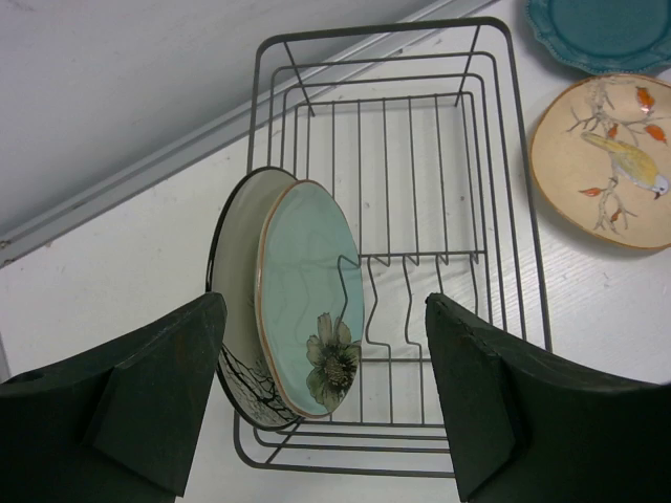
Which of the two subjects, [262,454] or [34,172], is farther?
[34,172]

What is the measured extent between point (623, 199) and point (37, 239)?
0.700 meters

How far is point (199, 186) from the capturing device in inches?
19.87

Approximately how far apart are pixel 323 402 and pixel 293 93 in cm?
37.4

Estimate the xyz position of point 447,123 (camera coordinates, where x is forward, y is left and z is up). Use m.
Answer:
(0.480, -0.128, 0.157)

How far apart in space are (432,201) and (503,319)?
0.147m

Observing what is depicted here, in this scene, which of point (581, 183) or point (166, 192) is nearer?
point (581, 183)

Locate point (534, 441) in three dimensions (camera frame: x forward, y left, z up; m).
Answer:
(0.067, -0.032, -0.030)

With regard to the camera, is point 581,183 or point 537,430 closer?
point 537,430

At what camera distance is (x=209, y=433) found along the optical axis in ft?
1.421

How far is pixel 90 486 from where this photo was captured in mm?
74

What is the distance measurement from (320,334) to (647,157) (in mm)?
395

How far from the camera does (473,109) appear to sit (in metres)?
0.479

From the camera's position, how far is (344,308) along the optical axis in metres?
0.392

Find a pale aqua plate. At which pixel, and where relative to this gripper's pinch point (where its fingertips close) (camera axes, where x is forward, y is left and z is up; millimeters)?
(309, 284), offset (188, 17, -6)

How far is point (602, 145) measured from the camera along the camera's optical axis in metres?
0.442

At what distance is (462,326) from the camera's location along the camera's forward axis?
0.347 feet

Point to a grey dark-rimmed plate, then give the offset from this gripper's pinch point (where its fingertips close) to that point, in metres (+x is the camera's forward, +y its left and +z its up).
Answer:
(236, 272), offset (0.112, 0.059, 0.006)

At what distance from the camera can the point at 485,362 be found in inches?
3.45
